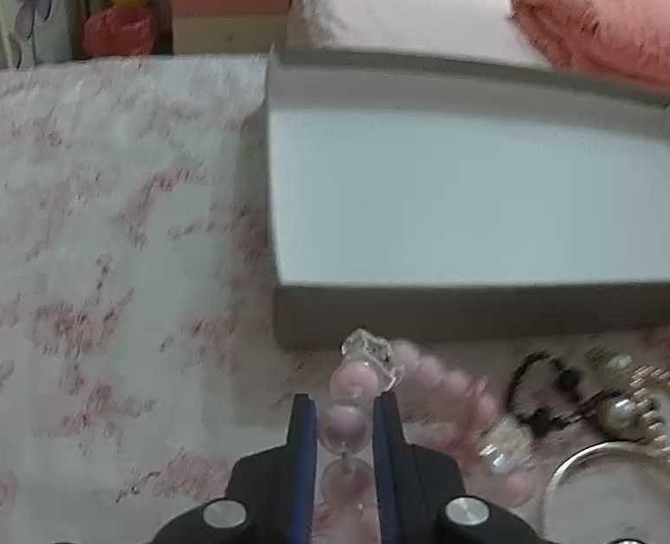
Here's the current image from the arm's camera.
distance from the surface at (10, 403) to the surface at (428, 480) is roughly 6 in
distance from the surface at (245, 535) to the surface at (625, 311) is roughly 8 in
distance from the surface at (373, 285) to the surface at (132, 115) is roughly 9 in
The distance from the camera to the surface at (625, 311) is 8 in.
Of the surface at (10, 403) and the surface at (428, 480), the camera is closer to the surface at (428, 480).
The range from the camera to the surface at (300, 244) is 9 in.
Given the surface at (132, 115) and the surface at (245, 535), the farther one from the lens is the surface at (132, 115).
